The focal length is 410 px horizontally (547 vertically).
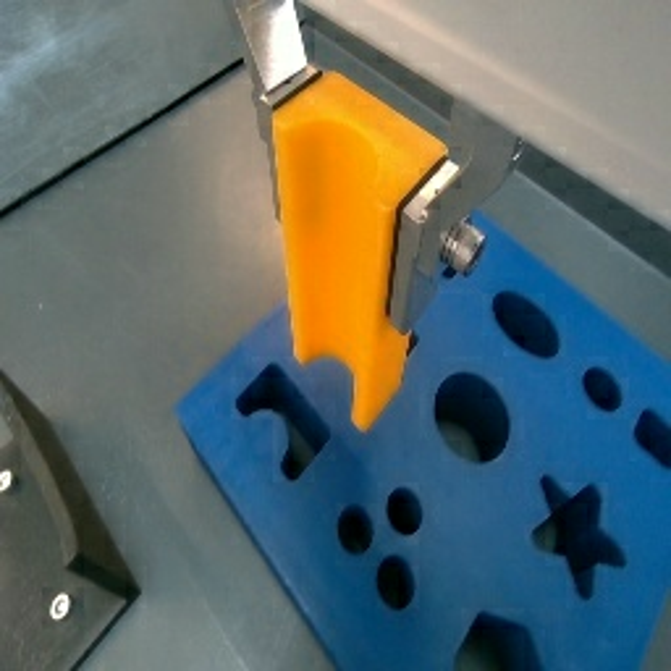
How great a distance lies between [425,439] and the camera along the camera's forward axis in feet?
0.745

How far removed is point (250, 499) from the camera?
211 millimetres

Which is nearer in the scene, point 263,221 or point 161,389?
point 161,389

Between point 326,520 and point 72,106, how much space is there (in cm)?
38.0

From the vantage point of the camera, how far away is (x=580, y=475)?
0.220 metres

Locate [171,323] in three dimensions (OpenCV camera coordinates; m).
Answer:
(-0.122, -0.007, 0.317)

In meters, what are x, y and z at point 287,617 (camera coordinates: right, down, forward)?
(-0.023, 0.121, 0.233)

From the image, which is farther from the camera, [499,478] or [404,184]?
[499,478]

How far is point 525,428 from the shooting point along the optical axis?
0.231m

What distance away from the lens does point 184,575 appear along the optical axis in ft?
0.791

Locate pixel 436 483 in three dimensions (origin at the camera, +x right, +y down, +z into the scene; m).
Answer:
(0.058, 0.059, 0.217)

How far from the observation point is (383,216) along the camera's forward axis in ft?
0.351

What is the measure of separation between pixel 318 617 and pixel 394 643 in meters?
0.036

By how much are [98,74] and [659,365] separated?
0.495m

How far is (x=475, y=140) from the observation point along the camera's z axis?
0.095 metres

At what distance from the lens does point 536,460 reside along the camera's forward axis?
0.223m

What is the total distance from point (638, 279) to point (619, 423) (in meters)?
0.167

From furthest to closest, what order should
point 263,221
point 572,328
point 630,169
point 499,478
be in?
point 263,221
point 572,328
point 499,478
point 630,169

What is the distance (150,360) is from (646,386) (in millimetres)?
329

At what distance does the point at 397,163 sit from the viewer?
0.112 meters

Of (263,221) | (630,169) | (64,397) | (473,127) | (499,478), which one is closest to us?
(630,169)

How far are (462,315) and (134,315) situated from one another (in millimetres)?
245

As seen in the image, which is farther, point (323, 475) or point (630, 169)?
point (323, 475)
